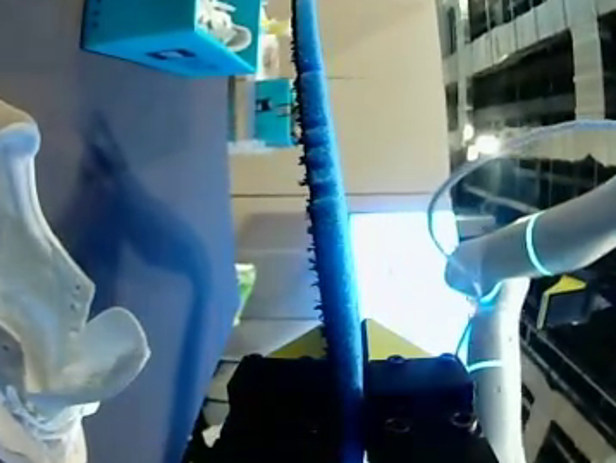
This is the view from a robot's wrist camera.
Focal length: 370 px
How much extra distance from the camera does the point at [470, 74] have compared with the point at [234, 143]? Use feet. 12.8 ft
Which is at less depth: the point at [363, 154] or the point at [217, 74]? the point at [217, 74]
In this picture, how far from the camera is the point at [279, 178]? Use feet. 7.8 ft
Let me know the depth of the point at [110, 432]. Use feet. 1.2 ft
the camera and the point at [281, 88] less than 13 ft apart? yes
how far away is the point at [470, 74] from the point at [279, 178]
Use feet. 16.6 ft
